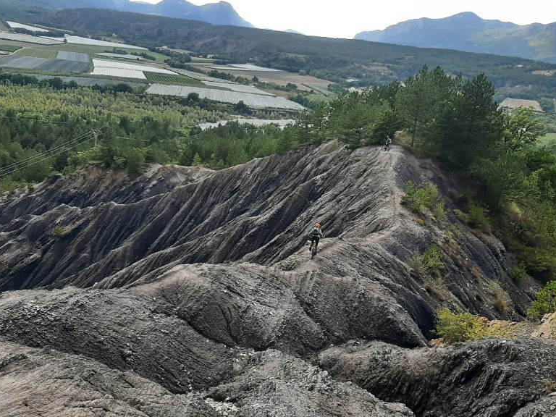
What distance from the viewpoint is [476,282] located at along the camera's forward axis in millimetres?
32748

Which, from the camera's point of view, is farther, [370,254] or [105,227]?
[105,227]

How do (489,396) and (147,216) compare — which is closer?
(489,396)

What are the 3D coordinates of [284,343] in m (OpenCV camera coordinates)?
(0.34, 6.65, 22.25)

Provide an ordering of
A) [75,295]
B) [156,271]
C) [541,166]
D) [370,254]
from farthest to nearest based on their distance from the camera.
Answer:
[541,166], [156,271], [370,254], [75,295]

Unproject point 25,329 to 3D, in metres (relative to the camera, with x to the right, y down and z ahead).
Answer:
(-10.79, 5.16, 19.52)

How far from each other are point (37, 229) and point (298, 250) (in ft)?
169

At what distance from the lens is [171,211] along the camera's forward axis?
67164 mm

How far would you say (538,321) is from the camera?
1124 inches

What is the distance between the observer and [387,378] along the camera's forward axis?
67.4 ft

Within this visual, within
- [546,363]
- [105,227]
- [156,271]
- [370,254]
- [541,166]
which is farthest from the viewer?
[105,227]

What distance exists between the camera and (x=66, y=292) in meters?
23.3

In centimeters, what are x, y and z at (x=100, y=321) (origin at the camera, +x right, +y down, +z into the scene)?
(-804, 513, 2060)

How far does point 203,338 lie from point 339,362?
6.69m

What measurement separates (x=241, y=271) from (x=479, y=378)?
13345mm

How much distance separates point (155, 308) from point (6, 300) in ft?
23.8

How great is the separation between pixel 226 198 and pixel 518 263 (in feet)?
124

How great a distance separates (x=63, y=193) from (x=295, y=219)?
53.0m

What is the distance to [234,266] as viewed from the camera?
27253 mm

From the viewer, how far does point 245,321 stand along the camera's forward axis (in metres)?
23.0

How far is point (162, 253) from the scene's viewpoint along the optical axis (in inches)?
2040

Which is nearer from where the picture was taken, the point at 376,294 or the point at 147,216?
the point at 376,294

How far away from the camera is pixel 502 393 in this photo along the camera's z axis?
1730cm
